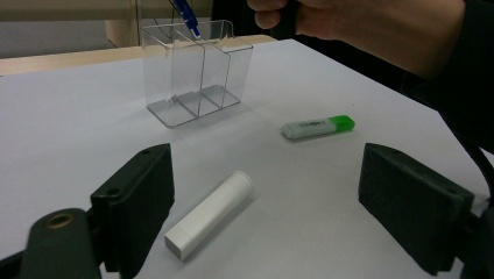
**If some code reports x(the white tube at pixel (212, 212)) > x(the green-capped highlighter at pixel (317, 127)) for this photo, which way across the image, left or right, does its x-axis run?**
Left.

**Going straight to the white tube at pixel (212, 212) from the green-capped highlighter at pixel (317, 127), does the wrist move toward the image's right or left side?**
Left.

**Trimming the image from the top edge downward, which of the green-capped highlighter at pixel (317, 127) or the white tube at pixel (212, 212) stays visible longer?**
The white tube.

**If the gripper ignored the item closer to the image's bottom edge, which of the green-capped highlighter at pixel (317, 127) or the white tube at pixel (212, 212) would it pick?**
The green-capped highlighter.

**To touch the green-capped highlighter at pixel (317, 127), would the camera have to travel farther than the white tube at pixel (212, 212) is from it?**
Yes.

